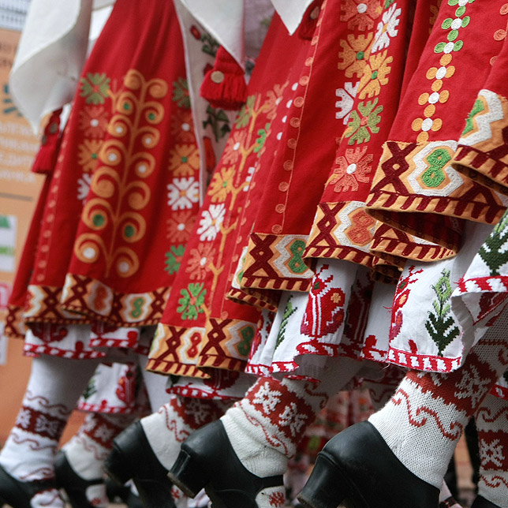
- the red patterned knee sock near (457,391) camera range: 5 feet
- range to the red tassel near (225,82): 8 feet
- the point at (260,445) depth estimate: 6 feet
